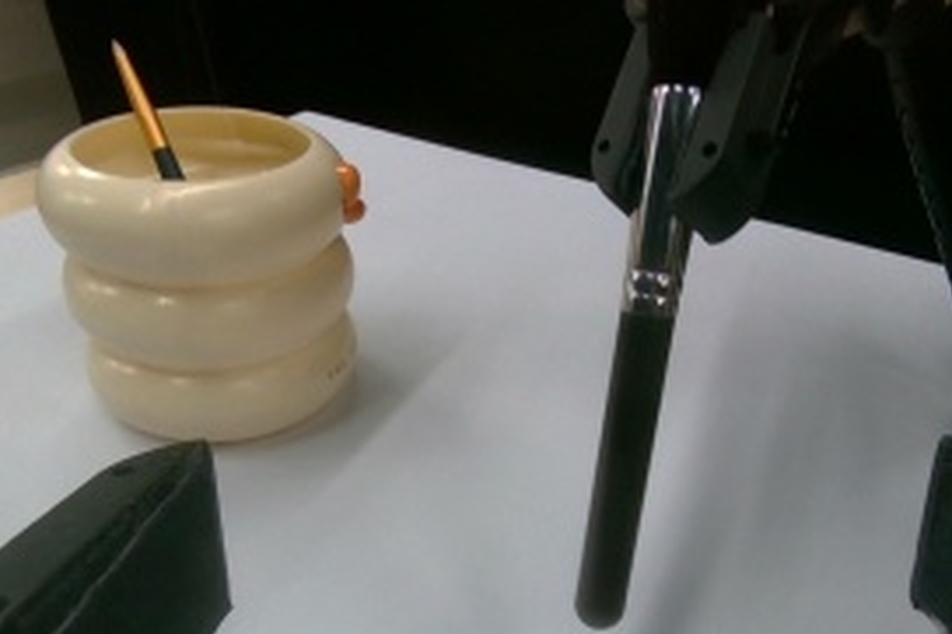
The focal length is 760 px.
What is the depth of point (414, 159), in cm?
55.2
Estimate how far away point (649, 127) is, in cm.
15.7
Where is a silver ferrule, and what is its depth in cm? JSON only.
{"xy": [656, 232], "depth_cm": 15.7}
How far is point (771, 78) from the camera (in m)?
0.15
